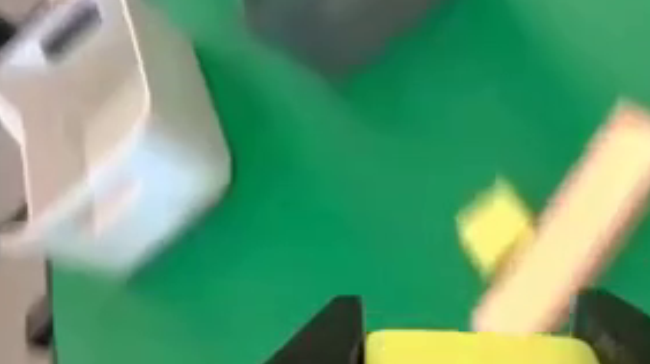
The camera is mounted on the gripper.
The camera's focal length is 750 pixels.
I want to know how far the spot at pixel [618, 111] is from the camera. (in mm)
337 mm

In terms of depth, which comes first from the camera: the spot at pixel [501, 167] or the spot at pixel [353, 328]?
the spot at pixel [353, 328]

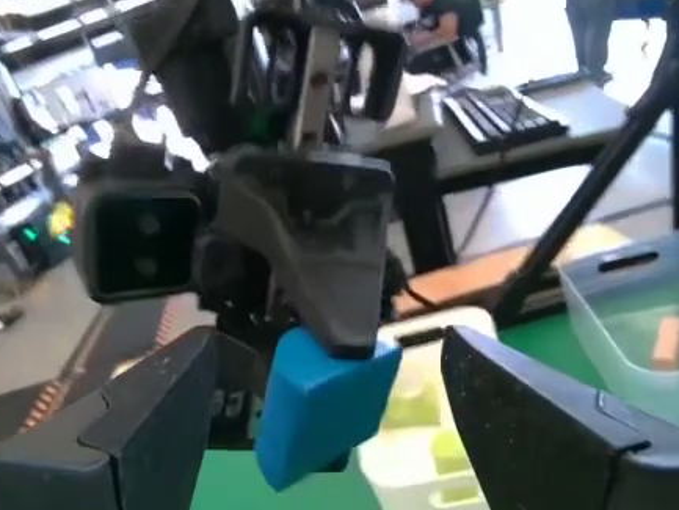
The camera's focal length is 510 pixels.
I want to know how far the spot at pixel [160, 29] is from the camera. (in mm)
225 mm

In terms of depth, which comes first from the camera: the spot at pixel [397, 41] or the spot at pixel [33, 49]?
the spot at pixel [397, 41]

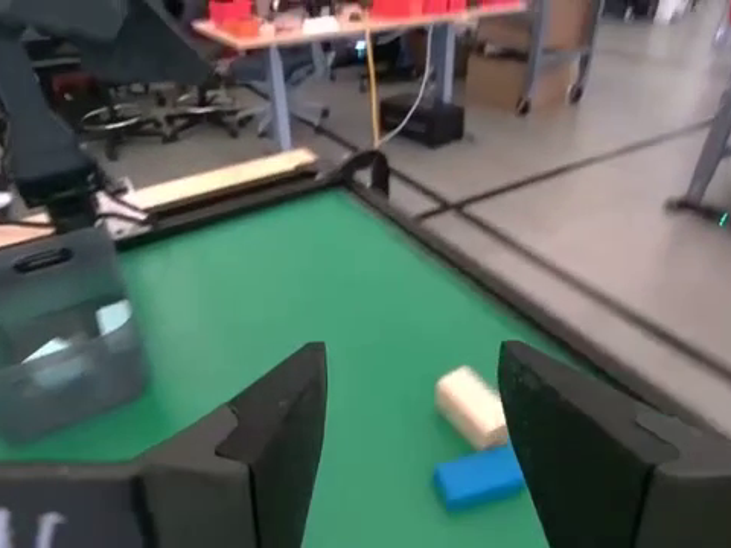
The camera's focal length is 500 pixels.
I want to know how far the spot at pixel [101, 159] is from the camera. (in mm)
3082 mm

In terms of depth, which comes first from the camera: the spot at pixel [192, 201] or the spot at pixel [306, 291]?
the spot at pixel [306, 291]

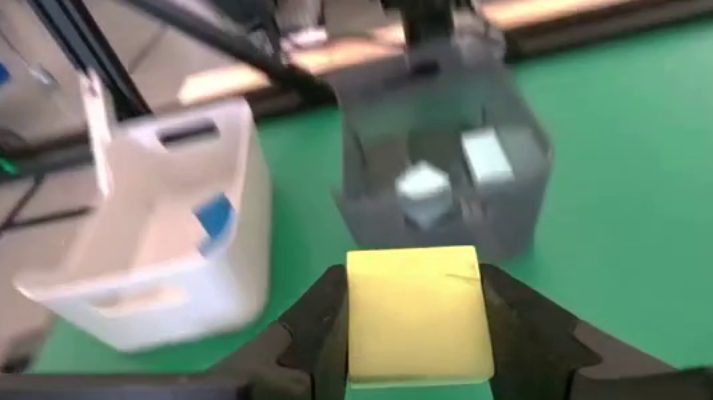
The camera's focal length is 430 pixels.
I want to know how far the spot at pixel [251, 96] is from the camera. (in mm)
539 mm

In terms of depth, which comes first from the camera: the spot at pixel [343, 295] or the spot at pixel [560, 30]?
the spot at pixel [343, 295]

